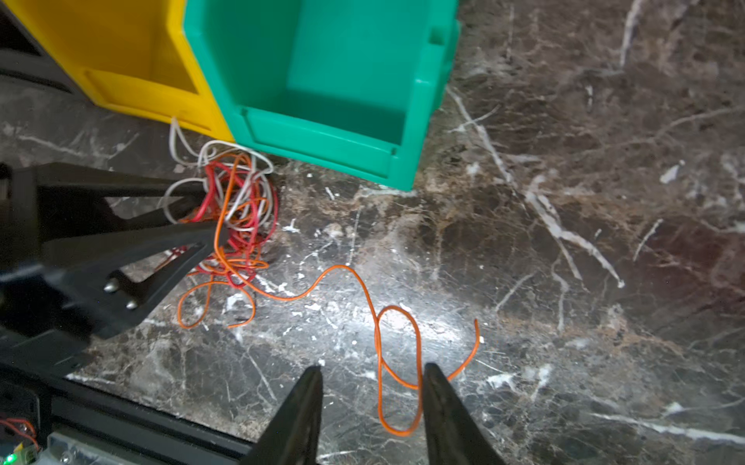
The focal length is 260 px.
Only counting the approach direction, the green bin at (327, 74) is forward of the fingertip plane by 6in.
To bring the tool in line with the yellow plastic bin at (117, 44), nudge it left.
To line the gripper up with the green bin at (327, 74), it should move 1in left and 4in up.
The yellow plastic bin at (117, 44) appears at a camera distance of 7in.
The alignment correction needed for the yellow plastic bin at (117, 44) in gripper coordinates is 7in left and 5in up.
